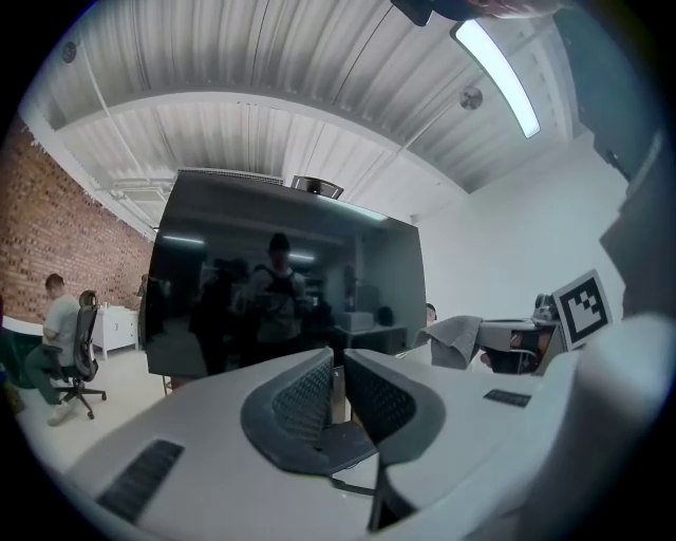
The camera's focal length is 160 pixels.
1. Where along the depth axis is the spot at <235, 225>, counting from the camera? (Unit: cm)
50.7
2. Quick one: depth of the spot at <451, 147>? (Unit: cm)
143.3
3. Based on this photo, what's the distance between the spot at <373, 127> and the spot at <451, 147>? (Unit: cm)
107.4
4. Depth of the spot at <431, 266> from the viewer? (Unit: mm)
2533
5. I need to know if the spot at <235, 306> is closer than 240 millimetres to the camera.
No
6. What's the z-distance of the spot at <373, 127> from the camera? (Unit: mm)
1253
